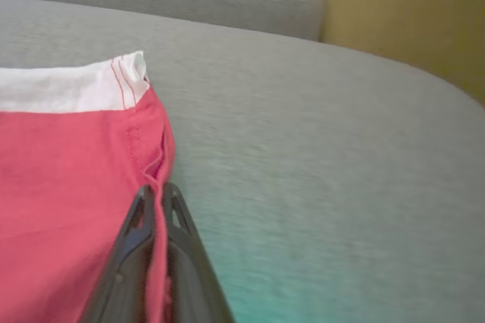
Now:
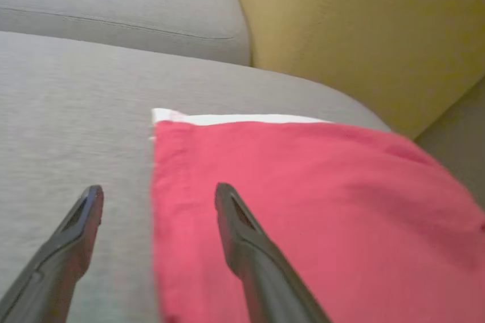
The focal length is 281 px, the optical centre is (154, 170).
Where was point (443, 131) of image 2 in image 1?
out of view
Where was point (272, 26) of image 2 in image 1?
out of view
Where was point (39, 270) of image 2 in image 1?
on the gripper
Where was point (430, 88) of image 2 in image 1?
out of view
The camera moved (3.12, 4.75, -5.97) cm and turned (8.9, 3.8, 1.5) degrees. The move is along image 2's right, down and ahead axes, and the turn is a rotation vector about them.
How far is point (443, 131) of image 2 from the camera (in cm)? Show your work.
In image 1: out of view, so can't triangulate
Estimated depth ≈ 43.6 cm
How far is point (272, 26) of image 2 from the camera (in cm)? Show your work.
In image 1: out of view, so can't triangulate
Estimated depth ≈ 42.4 cm
